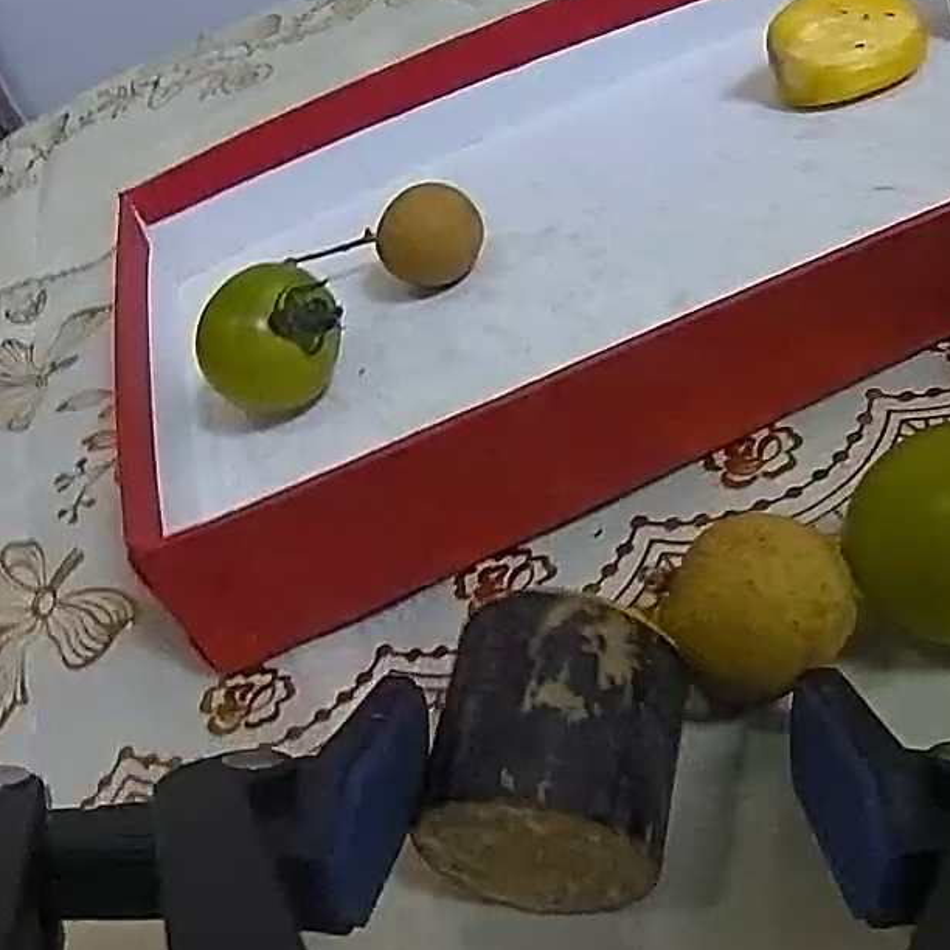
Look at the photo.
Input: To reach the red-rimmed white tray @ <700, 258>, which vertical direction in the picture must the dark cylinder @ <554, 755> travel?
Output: Up.
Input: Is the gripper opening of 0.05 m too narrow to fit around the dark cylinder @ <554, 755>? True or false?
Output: False.
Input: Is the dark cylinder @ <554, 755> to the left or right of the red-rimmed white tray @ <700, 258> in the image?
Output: Left.
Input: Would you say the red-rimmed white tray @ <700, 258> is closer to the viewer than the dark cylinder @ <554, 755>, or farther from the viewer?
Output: Farther.
